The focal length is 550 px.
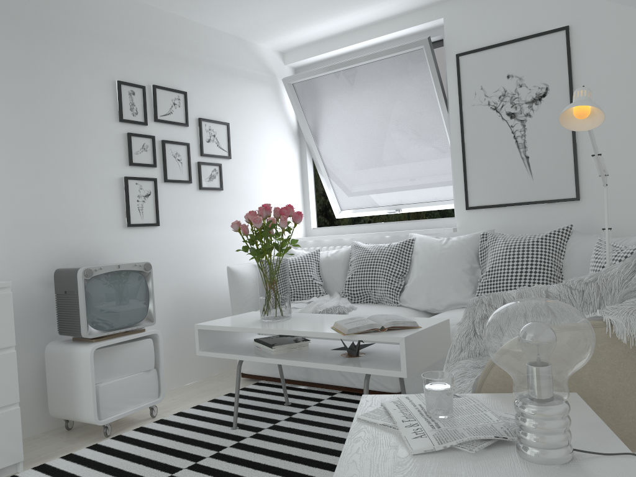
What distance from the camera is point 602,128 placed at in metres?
3.29

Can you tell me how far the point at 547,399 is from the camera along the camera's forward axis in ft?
3.04

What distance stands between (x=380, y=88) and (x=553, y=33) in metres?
1.25

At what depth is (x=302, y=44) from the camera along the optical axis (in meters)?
4.48

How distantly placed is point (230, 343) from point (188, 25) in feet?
7.37

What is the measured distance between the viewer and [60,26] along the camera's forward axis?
3.06 metres

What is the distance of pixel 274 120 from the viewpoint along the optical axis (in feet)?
14.8

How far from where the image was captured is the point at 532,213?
11.6 feet

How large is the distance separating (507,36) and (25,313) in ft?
10.9

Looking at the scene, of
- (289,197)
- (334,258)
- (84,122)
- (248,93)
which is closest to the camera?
(84,122)

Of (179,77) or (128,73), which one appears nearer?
(128,73)

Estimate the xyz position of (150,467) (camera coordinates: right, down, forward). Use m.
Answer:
(-0.70, 0.96, 2.32)

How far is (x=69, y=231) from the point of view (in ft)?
9.98

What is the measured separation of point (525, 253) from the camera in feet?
10.1

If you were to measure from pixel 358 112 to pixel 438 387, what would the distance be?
3.50 metres

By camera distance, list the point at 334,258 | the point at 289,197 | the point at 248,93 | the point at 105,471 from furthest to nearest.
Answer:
the point at 289,197
the point at 248,93
the point at 334,258
the point at 105,471

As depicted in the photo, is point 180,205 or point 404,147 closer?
point 180,205

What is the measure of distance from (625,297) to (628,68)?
2.03 m

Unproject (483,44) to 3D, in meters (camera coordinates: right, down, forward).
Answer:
(1.11, -1.30, 3.68)

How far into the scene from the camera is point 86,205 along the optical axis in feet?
10.3

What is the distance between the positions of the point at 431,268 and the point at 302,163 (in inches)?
72.0

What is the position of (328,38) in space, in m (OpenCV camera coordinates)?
(0.09, -1.59, 4.39)

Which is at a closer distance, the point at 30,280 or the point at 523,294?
the point at 523,294
